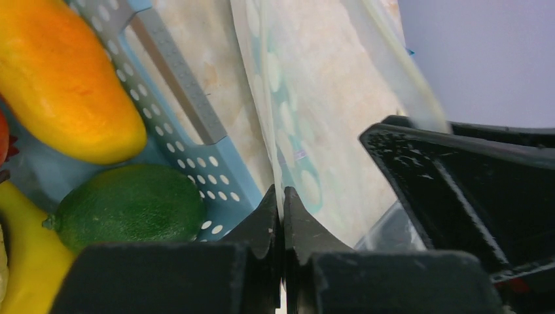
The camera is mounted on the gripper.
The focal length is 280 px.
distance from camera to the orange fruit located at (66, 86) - 0.14m
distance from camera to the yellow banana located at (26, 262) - 0.15m
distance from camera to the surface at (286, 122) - 0.33m
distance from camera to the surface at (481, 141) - 0.11m
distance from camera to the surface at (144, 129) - 0.19m
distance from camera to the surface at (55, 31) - 0.14m
